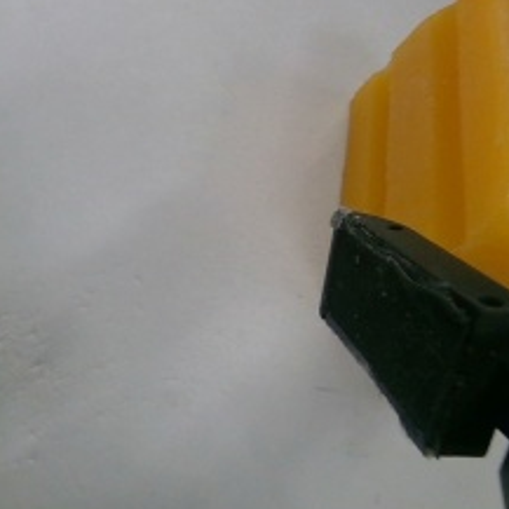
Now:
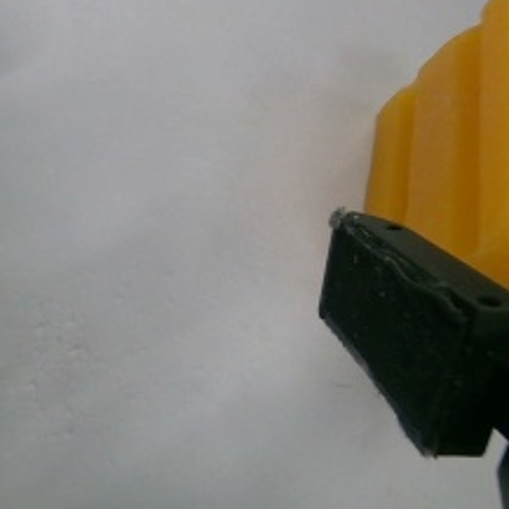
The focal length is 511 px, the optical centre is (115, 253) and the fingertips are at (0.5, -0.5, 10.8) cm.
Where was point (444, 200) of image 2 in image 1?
[426, 190]
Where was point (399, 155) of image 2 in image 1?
[376, 143]
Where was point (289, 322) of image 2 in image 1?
[267, 324]
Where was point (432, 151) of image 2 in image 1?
[411, 138]
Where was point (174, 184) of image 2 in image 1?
[142, 180]
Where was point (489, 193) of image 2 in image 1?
[474, 181]
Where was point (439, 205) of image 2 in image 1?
[421, 195]
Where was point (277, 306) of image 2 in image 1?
[254, 307]
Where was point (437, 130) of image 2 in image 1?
[415, 115]
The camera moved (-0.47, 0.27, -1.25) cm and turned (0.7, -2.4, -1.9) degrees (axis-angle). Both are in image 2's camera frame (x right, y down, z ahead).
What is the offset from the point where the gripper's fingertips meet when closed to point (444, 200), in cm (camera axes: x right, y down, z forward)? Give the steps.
Same point in image 1: (426, 190)
Lens distortion: small, but the point shifts too little to triangulate reliably
Depth ≈ 15.4 cm
Right of the camera = (x - centre x) * depth / focal length = (444 - 115) * 15.4 / 511 = 9.9 cm
Down from the camera = (y - centre y) * depth / focal length = (200 - 253) * 15.4 / 511 = -1.6 cm
From the fingertips = (right, down, depth) - fingertips = (9.9, -1.6, 15.4) - (0.5, -0.5, 10.8) = (9.4, -1.1, 4.6) cm
Between the fingers? no
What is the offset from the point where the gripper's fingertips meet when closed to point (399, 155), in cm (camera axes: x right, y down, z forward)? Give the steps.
Same point in image 1: (376, 143)
Lens distortion: small
Without the rotation = (376, 143) rotated by (-0.7, 2.4, 1.9) degrees = (406, 156)
Parallax in x = 406 - 399 = 7 px, too small to triangulate
Depth ≈ 19.4 cm
Right of the camera = (x - centre x) * depth / focal length = (399 - 115) * 19.4 / 511 = 10.8 cm
Down from the camera = (y - centre y) * depth / focal length = (155 - 253) * 19.4 / 511 = -3.7 cm
From the fingertips = (right, down, depth) - fingertips = (10.8, -3.7, 19.4) - (0.5, -0.5, 10.8) = (10.3, -3.2, 8.6) cm
Between the fingers? no
